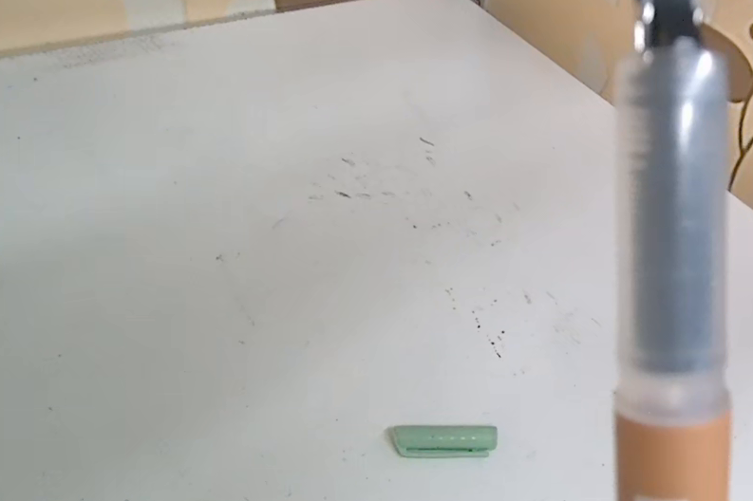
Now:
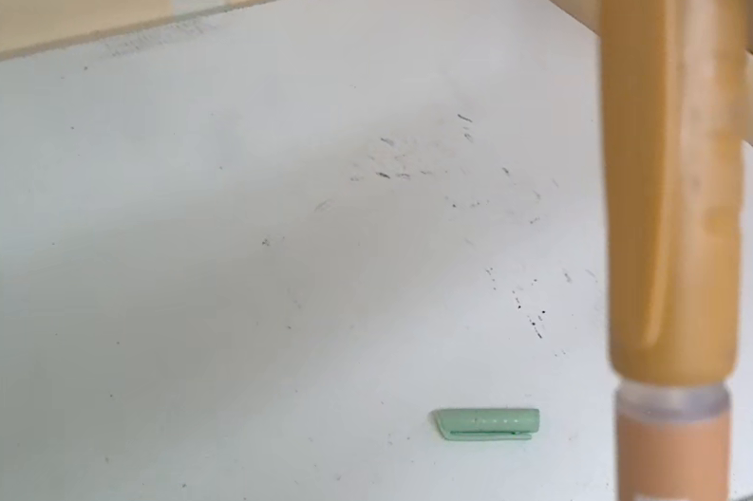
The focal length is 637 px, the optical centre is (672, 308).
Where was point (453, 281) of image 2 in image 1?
[412, 300]
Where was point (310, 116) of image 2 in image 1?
[270, 134]
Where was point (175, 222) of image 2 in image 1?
[124, 235]
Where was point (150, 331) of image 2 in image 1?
[94, 344]
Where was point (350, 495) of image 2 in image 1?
out of view
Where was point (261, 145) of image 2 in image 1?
[218, 161]
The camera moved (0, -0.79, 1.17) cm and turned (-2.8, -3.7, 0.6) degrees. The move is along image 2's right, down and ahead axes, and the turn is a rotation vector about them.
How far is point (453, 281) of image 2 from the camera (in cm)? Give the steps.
Match in image 1: (412, 300)
Lens distortion: small
Corrected for the turn = (412, 300) rotated by (2.8, 3.7, -0.6) degrees = (458, 272)
Disparity in y = 272 − 281 = -9 px, too small to triangulate
Depth ≈ 43.5 cm
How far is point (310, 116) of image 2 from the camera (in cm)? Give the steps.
Match in image 1: (270, 134)
Lens distortion: small, but non-square pixels can throw off triangulation
Depth ≈ 48.8 cm
